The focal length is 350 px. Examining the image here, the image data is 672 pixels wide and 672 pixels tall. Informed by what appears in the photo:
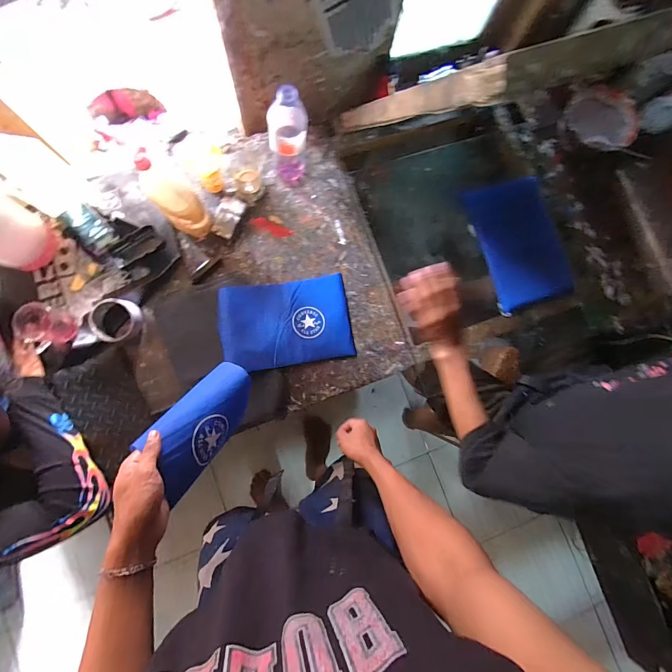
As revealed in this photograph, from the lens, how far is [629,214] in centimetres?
81.2

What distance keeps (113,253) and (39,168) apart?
0.593ft

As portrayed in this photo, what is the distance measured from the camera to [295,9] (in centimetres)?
62.9

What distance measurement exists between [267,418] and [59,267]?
1.787 ft

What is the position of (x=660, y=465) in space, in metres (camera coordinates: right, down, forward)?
(0.980, 0.392, 1.064)

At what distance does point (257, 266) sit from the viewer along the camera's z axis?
31.20 inches

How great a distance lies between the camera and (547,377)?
778mm

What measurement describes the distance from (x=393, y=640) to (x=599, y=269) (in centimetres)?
90.5

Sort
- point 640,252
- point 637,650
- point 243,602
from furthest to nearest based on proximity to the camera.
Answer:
point 637,650, point 640,252, point 243,602

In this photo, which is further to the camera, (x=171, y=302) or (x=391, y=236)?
(x=391, y=236)

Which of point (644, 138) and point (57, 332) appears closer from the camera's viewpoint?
point (57, 332)

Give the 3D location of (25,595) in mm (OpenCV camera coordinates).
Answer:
(-1026, 858, 1165)

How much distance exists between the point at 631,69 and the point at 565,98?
0.118 m

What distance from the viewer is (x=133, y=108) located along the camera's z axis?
1087mm

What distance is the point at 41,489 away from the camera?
0.662 m

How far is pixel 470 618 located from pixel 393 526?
0.605 feet

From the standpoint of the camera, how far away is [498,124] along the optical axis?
0.874 metres

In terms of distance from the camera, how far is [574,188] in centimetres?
86.3

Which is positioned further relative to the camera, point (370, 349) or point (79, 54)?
point (79, 54)

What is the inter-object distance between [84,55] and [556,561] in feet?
8.442

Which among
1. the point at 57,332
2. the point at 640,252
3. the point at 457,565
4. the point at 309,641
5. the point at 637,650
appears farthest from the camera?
the point at 637,650

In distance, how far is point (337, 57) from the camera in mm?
746

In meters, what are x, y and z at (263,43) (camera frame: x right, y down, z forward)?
(-0.138, -0.559, 0.674)
